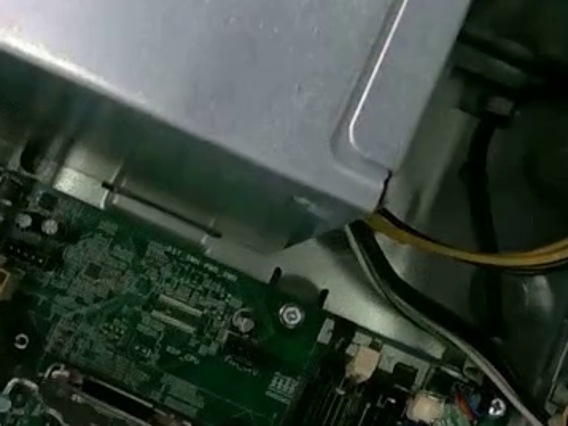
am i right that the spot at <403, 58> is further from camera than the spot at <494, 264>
No.
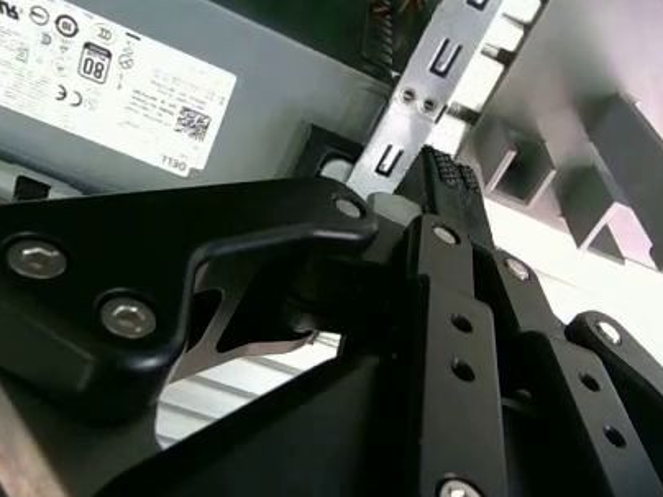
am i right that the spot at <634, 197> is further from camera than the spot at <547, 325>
Yes.
